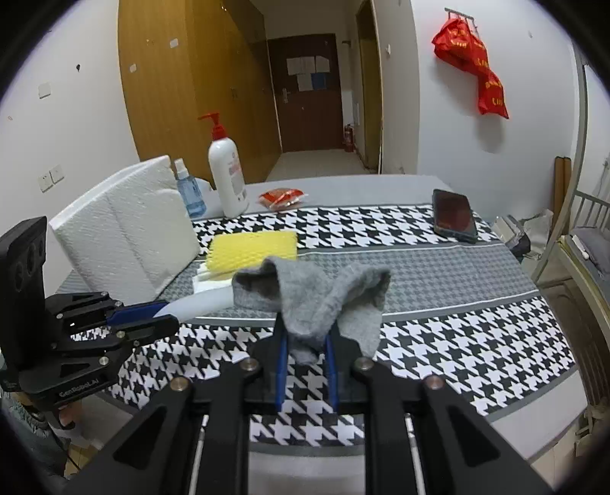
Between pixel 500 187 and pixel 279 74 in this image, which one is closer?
pixel 500 187

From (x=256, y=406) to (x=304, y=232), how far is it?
301 mm

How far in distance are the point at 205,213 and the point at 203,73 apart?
4.362 feet

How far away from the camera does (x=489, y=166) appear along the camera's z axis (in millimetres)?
1054

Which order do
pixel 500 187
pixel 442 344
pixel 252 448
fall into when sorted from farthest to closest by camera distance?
1. pixel 500 187
2. pixel 442 344
3. pixel 252 448

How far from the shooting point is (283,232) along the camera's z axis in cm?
30.5

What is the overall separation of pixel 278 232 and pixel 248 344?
0.494 ft

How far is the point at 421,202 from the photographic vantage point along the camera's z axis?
395 millimetres

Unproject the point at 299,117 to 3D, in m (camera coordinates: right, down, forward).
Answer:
(-0.095, -2.231, 3.202)

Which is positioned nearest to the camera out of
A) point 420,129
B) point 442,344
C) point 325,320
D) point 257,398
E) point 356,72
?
point 257,398

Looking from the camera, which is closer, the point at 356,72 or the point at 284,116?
the point at 356,72

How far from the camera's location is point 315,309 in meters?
0.10

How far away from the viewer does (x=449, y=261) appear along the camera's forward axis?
0.27 meters

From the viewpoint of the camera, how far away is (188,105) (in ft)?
3.46

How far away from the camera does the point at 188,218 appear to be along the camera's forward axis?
30.3cm

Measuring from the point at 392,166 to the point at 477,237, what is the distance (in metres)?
1.57

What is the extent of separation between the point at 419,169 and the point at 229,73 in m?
1.67

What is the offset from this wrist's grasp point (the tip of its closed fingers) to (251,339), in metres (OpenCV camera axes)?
(-0.054, 0.043, 0.087)

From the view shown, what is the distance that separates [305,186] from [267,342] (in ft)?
1.45

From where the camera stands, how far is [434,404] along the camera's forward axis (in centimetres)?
5.5

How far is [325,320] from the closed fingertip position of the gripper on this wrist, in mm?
32

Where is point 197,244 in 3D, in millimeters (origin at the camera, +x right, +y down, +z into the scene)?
(-164, -22, 329)

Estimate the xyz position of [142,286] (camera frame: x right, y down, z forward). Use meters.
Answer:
(-0.207, 0.034, 0.244)

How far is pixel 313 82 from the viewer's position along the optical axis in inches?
110.37

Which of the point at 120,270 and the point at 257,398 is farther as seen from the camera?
the point at 120,270

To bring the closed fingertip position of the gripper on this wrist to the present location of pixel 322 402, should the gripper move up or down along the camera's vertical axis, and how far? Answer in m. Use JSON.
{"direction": "down", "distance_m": 0.078}

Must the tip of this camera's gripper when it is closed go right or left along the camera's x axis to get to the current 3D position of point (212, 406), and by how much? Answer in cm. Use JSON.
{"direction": "left", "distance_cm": 2.9}
